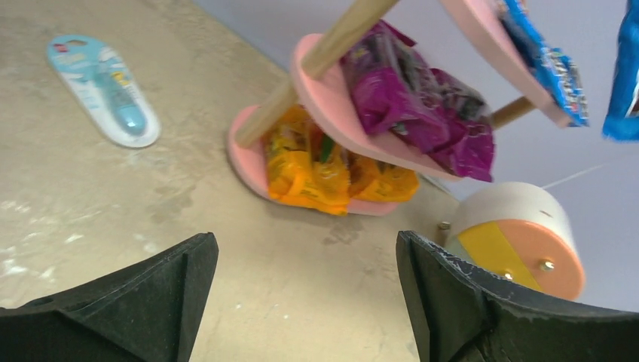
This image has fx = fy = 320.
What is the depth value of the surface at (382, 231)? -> around 654 millimeters
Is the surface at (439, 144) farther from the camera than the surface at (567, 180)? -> no
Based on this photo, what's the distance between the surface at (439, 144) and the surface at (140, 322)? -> around 407 millimeters
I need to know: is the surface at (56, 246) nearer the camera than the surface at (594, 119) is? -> yes
